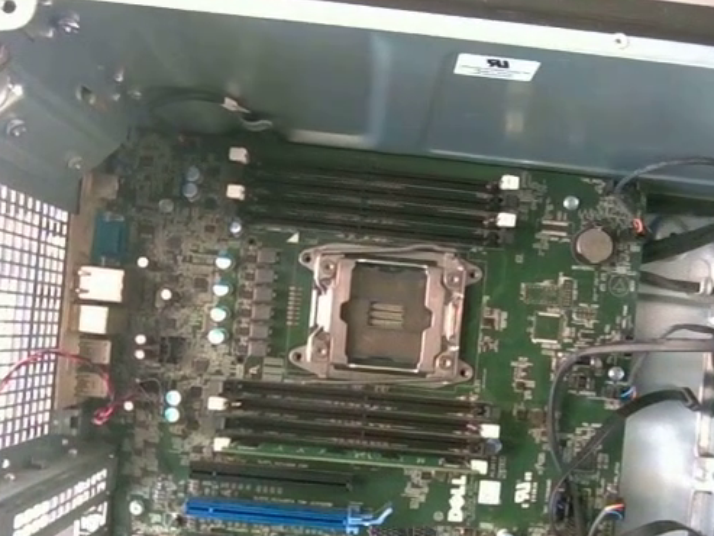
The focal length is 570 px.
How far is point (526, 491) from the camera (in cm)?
32.8
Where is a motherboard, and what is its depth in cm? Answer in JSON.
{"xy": [351, 325], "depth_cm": 32.2}
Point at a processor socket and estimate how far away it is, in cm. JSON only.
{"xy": [385, 306], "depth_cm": 32.4}
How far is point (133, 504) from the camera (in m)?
0.322
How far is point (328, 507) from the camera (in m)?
0.325
